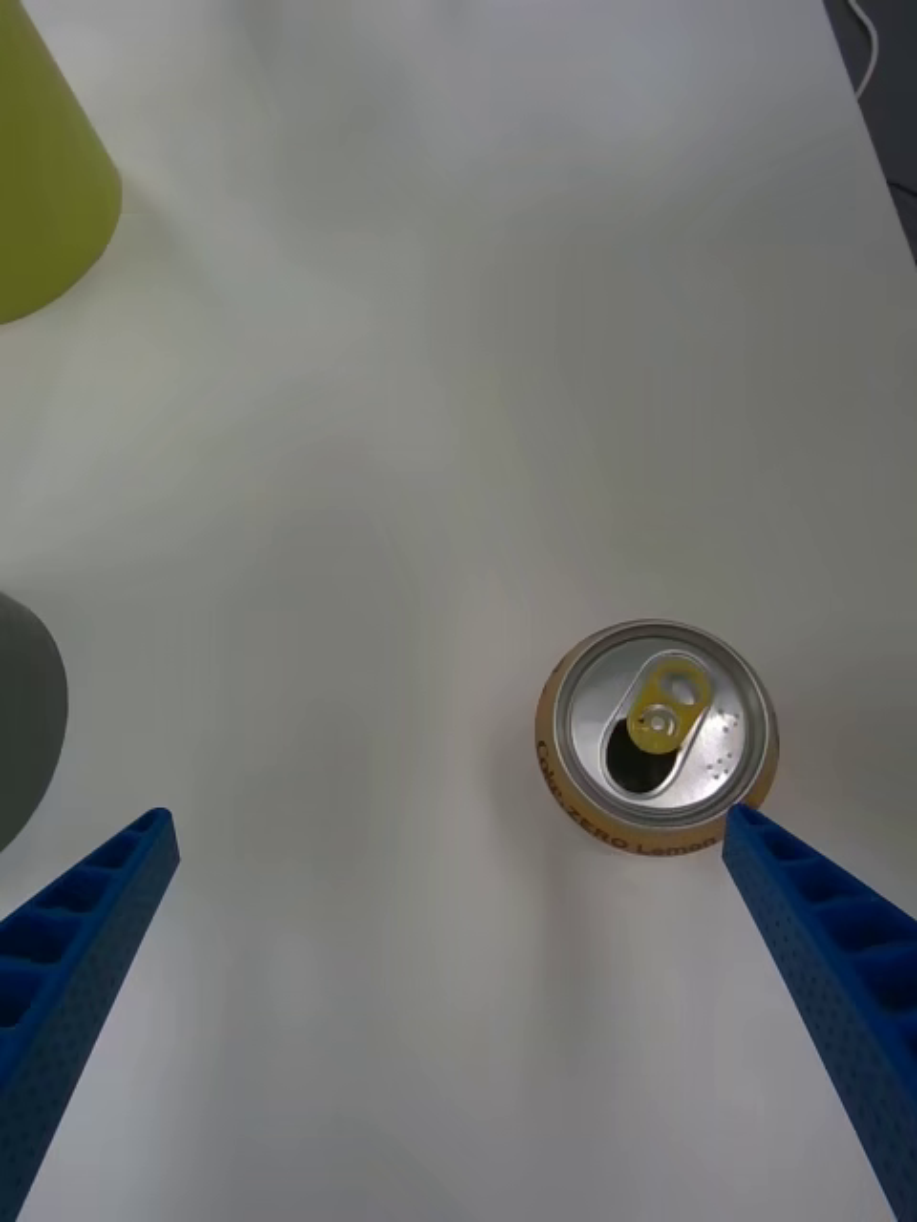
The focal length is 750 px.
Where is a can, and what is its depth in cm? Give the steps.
Pixel: (640, 736)
Opposite edges: (570, 816), (739, 656)
Size in pixels = √((739 − 570)² + (816 − 656)²) = 233 px
True size ≈ 6.2 cm
Distance from the camera = focal length × true size ÷ size in pixels = 750 × 6.2 ÷ 233 = 20.0 cm
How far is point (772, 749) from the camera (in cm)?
19.4
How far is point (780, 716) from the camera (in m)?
0.306
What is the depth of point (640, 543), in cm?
34.2
